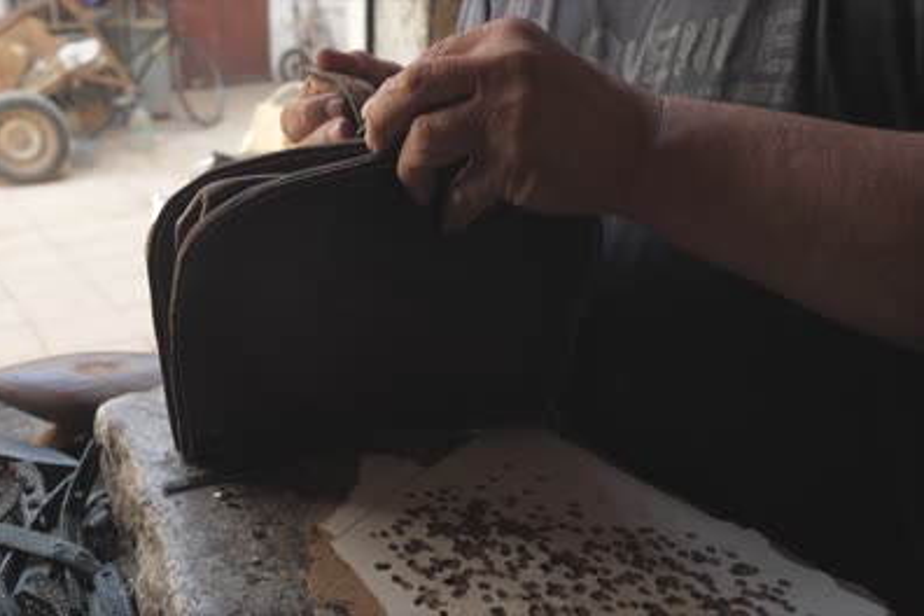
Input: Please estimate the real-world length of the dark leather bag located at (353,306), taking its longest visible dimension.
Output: Around 11.0 in.
